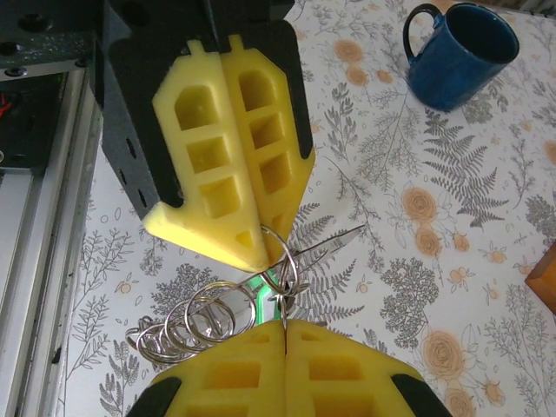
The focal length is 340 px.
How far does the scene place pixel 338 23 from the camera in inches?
17.61

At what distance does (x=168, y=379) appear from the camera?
0.064 m

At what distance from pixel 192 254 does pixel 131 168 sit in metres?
0.207

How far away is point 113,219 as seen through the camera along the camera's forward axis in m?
0.286

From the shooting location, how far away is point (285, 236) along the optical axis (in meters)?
0.106

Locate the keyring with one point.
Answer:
(282, 261)

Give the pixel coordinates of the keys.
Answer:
[260,286]

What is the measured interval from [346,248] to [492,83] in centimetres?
34.8

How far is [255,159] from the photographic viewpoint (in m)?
0.095

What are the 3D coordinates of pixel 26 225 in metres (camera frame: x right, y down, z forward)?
(-0.205, 0.014, 0.270)

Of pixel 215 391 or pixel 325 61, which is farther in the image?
pixel 325 61

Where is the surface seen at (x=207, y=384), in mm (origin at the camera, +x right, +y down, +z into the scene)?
(-14, 34, 65)

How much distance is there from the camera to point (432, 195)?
1.211 ft

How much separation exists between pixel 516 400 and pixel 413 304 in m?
0.120

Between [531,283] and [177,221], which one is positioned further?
[531,283]

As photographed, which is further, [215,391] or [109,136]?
[109,136]

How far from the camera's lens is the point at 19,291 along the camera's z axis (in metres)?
0.252

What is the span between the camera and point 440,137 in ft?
1.332

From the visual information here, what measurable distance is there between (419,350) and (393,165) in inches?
7.44
